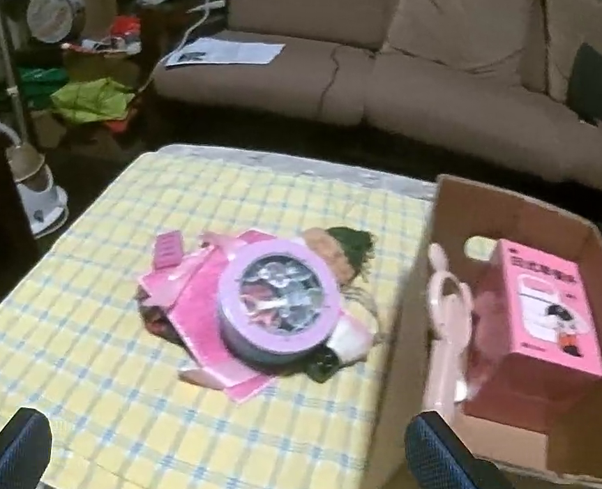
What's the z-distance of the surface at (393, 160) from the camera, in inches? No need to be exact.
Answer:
Looks like 45 inches.
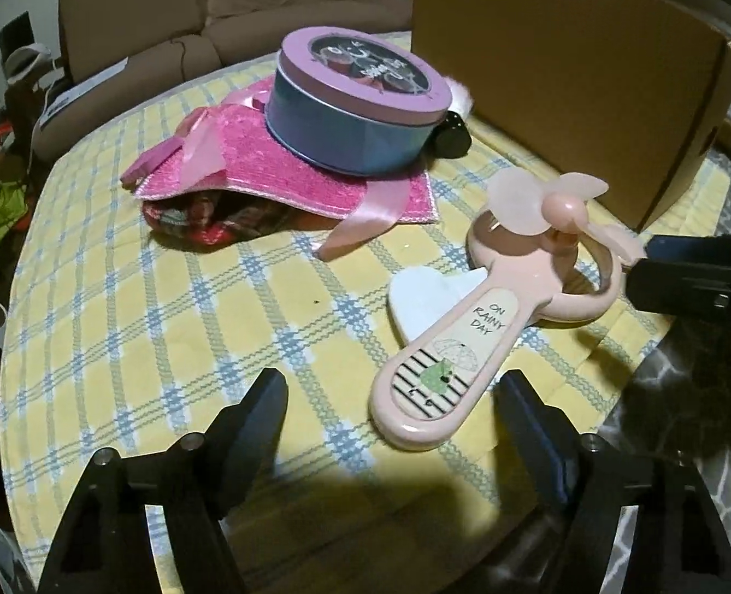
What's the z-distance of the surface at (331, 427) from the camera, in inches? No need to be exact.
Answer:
Looks like 5 inches.
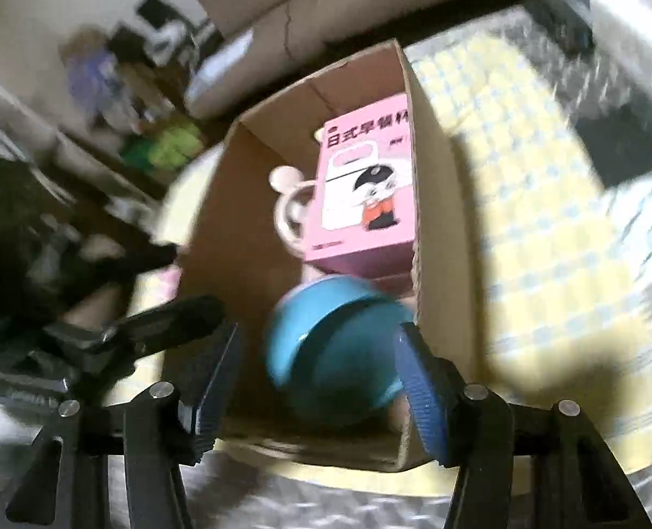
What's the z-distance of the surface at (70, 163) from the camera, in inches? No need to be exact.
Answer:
Looks like 52 inches.
